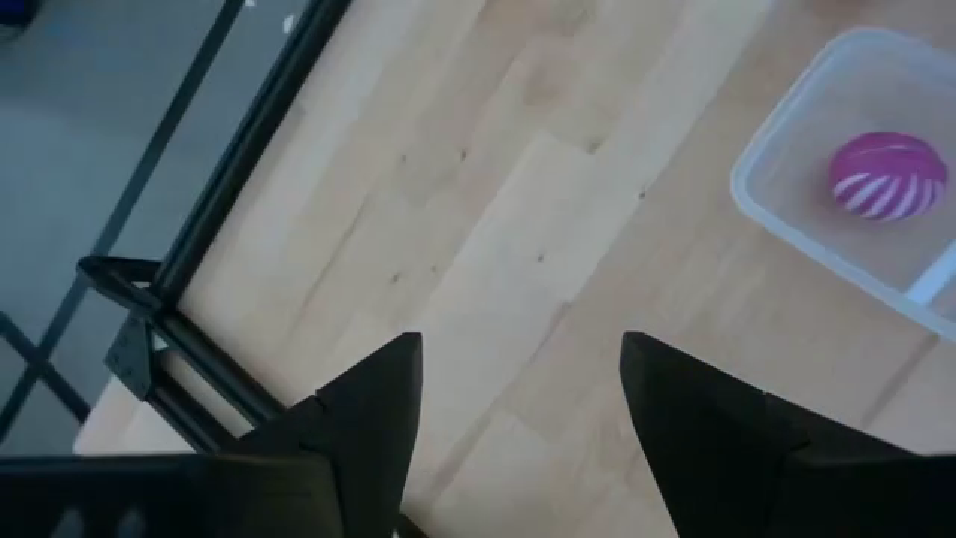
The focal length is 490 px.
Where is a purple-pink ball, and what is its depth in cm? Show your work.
Pixel: (888, 169)
Edge pixels: (888, 132), (888, 220)
Size in the image = 220 - 132 = 88 px
Actual size ≈ 4.9 cm
Distance = focal length * actual size / size in the image = 490 * 4.9 / 88 = 27.3 cm
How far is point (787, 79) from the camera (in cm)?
31.9
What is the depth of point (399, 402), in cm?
8.4
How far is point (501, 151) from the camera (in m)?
0.370
